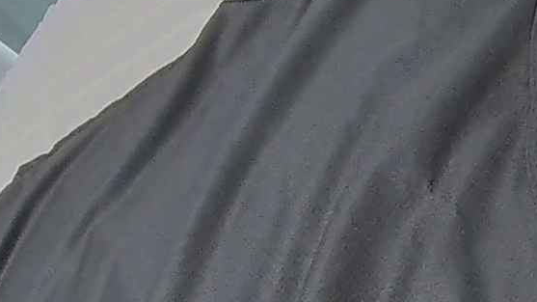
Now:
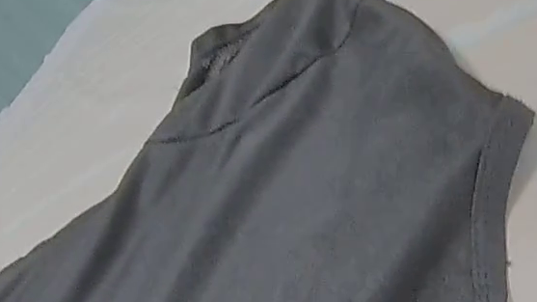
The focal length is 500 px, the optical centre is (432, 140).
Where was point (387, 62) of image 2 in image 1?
out of view
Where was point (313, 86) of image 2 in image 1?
out of view
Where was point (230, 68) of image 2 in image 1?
out of view
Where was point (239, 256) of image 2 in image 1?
[319, 84]
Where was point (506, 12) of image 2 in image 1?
out of view
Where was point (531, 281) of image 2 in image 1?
out of view
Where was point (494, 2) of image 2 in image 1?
out of view
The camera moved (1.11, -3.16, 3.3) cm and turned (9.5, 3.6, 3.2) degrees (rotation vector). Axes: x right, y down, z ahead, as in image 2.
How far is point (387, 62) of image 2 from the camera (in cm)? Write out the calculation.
Match in image 1: out of view, so can't triangulate
Estimated depth ≈ 21.1 cm
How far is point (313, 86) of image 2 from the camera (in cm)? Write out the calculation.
Match in image 1: out of view, so can't triangulate
Estimated depth ≈ 24.1 cm
